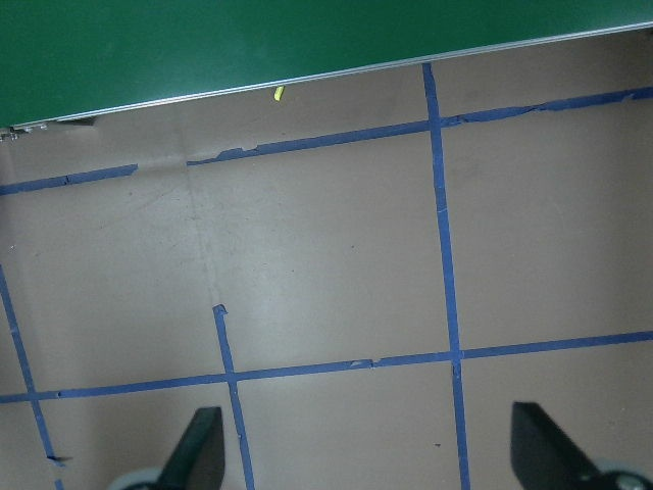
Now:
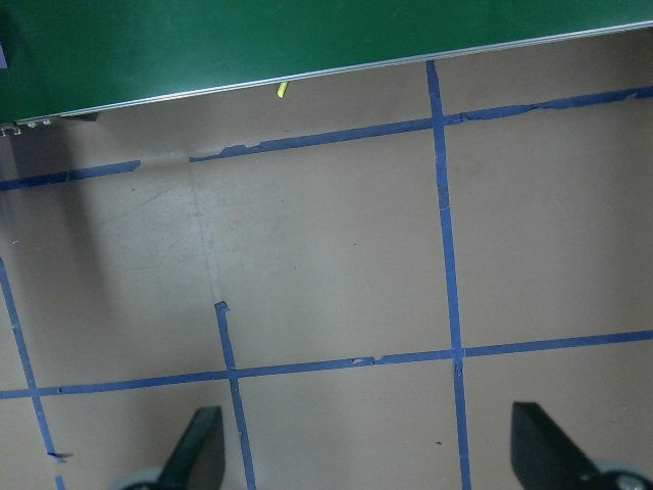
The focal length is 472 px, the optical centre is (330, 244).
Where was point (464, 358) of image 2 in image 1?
[462, 360]
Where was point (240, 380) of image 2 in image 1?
[239, 383]
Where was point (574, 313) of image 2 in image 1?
[573, 315]
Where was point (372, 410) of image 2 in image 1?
[371, 413]
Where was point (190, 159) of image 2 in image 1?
[187, 163]
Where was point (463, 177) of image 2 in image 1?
[461, 179]
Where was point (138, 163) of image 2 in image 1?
[135, 167]
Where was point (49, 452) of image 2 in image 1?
[48, 456]
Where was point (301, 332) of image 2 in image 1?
[299, 335]
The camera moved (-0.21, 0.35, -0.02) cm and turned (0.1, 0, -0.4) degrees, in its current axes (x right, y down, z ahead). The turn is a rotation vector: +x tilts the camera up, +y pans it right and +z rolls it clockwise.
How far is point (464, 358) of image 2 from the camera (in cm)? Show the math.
Match in image 1: (462, 360)
Lens distortion: small
Without the rotation = (462, 360) rotated by (-0.1, 0, 0.4) degrees = (461, 362)
Shift in y = 362 - 358 = 4 px, too small to triangulate
Estimated depth ≈ 50.4 cm
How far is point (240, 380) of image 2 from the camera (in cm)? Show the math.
Match in image 1: (239, 383)
Lens distortion: small
Without the rotation = (239, 383) rotated by (-0.1, 0, 0.4) degrees = (238, 383)
Shift in y = 383 - 380 = 3 px, too small to triangulate
Estimated depth ≈ 52.8 cm
